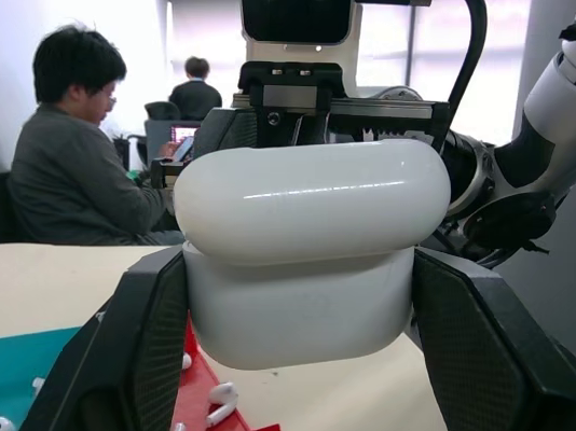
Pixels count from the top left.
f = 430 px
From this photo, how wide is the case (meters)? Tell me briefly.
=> The breadth of the case is about 0.049 m.
